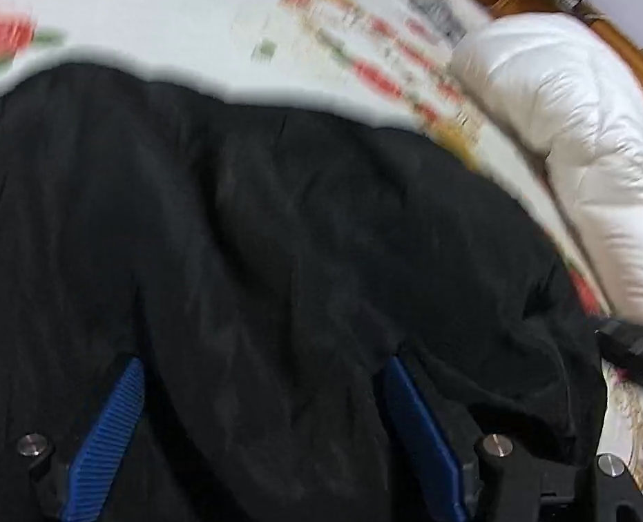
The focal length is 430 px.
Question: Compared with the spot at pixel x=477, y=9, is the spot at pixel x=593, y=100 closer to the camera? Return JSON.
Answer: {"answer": true}

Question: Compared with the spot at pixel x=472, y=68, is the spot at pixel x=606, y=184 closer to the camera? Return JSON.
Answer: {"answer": true}

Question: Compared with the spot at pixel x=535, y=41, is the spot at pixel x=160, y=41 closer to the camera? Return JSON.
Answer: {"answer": true}

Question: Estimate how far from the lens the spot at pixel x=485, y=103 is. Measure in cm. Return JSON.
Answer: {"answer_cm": 80.7}

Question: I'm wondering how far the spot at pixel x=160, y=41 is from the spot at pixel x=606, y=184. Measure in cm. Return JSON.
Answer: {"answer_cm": 71.3}

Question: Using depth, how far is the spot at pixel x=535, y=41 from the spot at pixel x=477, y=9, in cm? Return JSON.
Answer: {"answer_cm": 48.0}

